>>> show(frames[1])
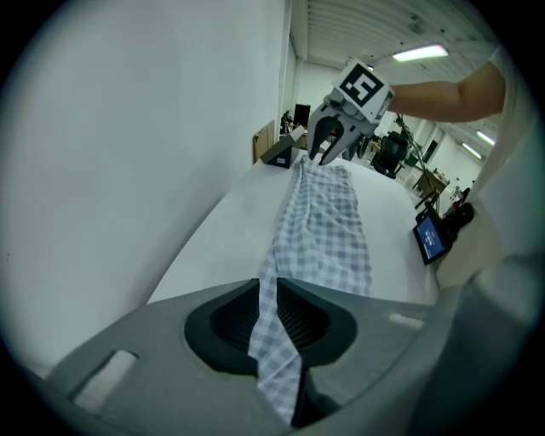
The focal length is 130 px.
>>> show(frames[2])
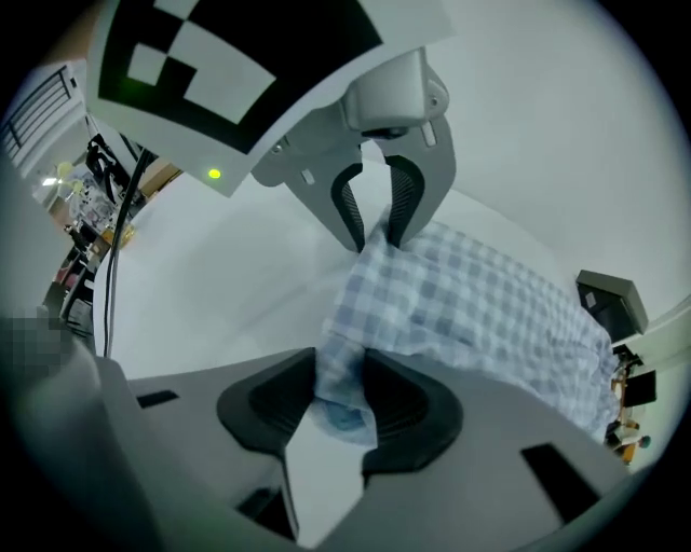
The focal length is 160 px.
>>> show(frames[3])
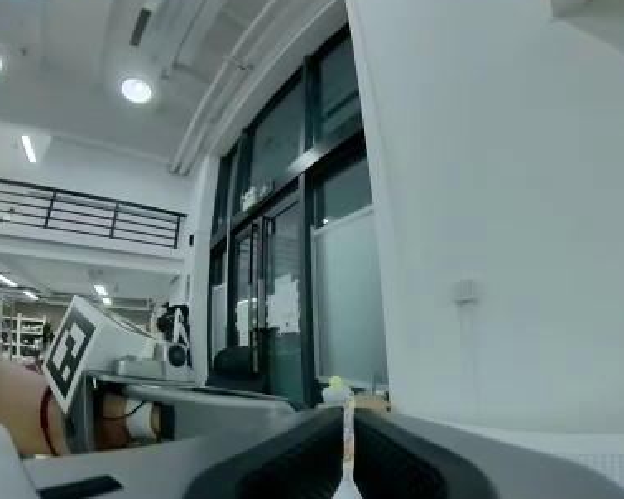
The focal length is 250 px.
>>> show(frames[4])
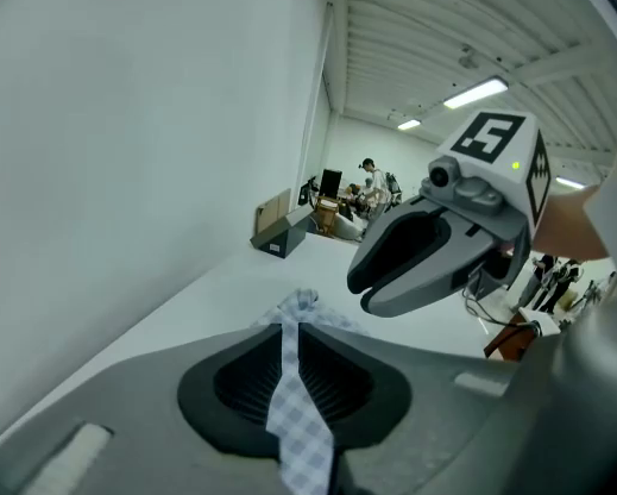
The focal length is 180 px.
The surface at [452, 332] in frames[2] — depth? ~116 mm
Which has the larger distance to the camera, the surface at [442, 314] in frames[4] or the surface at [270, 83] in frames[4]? the surface at [270, 83] in frames[4]
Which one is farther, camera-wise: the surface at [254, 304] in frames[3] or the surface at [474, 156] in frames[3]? the surface at [254, 304] in frames[3]
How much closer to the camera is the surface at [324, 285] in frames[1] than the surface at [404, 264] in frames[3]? 892 mm
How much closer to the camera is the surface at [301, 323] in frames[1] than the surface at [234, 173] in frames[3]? 3924 mm
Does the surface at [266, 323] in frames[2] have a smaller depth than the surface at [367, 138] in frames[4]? yes
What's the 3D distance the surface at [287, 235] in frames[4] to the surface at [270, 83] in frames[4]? ~675 mm
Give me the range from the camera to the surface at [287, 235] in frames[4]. ~401 mm
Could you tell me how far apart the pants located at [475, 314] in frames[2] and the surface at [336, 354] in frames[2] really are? ~126 mm
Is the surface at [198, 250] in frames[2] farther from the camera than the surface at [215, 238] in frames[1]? no
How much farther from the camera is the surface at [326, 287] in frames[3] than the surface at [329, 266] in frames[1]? 1762 mm
